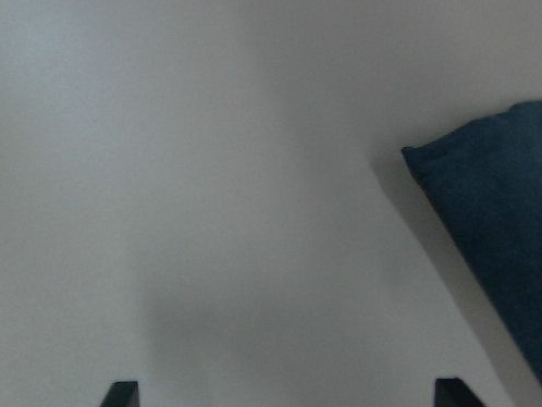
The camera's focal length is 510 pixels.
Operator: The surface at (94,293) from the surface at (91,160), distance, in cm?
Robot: ~6 centimetres
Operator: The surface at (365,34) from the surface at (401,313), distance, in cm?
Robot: ~14 centimetres
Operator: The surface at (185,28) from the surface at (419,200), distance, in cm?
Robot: ~14 centimetres
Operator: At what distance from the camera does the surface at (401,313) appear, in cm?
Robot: It's roughly 22 centimetres from the lens.
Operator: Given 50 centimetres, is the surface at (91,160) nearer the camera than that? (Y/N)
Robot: Y.
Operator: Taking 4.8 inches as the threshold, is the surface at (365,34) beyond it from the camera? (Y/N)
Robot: Y.
